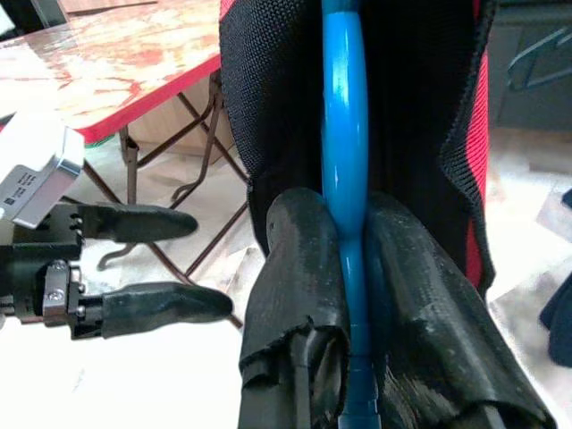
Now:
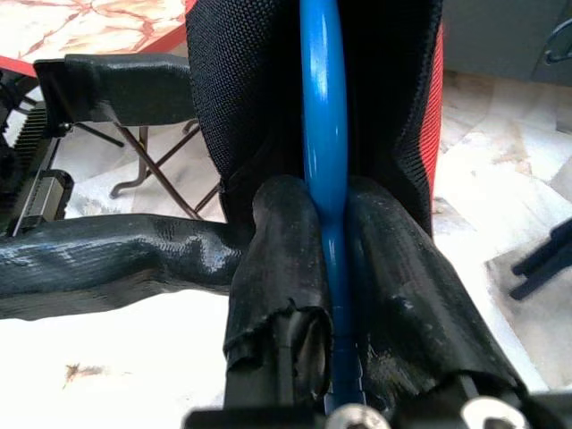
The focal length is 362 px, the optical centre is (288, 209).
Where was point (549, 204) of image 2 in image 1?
[540, 239]
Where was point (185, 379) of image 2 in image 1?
out of view
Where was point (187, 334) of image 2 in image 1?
[181, 411]
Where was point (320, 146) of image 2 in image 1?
moved
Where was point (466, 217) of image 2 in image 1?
hidden
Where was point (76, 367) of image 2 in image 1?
out of view
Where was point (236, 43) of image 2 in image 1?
moved
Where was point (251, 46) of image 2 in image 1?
moved
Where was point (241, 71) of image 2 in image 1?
moved
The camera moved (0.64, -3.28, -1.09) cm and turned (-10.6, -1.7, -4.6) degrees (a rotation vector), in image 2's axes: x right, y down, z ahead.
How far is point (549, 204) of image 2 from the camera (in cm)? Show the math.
Match in image 1: (540, 239)
Lens distortion: small
Without the rotation = (540, 239) rotated by (10.6, 1.7, 4.6) degrees = (555, 193)
Disparity in y = 193 - 204 = -11 px
Pixels from centre = 193 - 209 = -16 px
Depth = (focal length * move down - pixels from centre * move ahead) / disparity = (362 * (-3.28) - (-16) * (-1.09)) / (-11) = (-1187.36 - 17.44) / (-11) = -1204.8 / (-11) = 109.5 cm
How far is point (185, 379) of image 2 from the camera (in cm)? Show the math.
Match in image 1: out of view, so can't triangulate
Estimated depth: about 84.2 cm
